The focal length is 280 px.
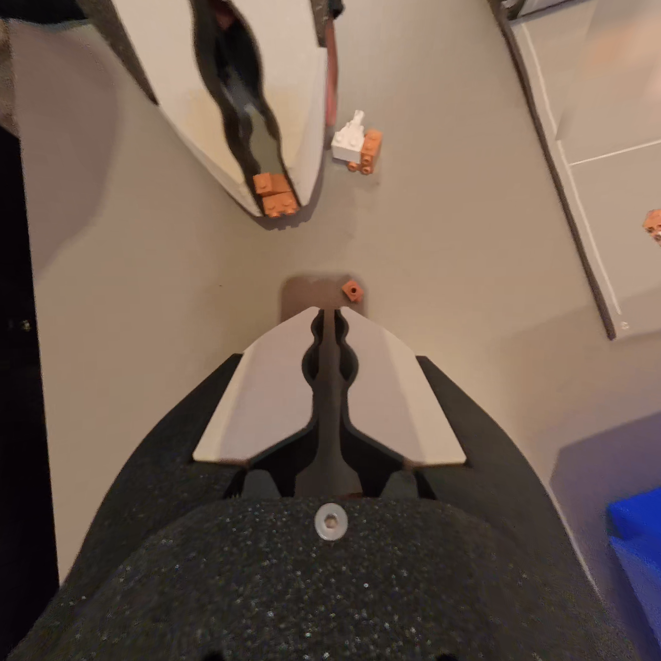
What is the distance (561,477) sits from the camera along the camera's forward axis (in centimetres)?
14.0

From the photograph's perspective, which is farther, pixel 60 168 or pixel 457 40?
pixel 60 168

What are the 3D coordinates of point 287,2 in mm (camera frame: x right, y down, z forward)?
(-15, -111, 94)

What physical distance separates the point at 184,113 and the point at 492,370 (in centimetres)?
18.5

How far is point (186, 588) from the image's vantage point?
4.2 cm

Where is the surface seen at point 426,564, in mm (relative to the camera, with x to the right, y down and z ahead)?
(16, 38, 45)

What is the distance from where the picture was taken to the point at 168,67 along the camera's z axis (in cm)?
10.5

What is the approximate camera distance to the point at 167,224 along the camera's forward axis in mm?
174

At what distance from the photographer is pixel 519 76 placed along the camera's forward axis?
0.159m

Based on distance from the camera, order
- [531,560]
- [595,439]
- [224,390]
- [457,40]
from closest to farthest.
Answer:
1. [531,560]
2. [224,390]
3. [595,439]
4. [457,40]

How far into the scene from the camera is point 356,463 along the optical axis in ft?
0.243

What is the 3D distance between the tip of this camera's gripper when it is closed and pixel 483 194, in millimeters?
110

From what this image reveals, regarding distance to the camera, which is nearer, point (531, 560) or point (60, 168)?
point (531, 560)

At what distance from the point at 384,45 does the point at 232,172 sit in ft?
0.446

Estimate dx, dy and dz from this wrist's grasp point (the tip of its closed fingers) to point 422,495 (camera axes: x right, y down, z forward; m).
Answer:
(0.020, 0.046, -0.083)

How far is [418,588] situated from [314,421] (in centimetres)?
3.8

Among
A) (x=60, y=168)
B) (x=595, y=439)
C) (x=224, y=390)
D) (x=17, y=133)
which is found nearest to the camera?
(x=224, y=390)

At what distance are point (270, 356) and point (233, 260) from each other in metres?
0.097

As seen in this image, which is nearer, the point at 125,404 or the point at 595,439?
the point at 595,439

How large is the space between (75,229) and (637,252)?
0.327m

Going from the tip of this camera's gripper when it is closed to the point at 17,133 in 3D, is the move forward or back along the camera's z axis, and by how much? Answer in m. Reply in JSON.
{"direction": "forward", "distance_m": 0.061}

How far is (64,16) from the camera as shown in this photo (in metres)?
0.190

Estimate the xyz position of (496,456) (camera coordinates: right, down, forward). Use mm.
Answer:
(39, 30, 65)

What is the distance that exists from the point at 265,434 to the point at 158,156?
0.654 ft

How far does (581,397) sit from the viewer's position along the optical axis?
14.2cm

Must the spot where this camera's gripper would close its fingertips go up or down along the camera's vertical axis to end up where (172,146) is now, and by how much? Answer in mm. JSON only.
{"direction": "up", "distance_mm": 109}

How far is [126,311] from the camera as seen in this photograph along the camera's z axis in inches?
6.76
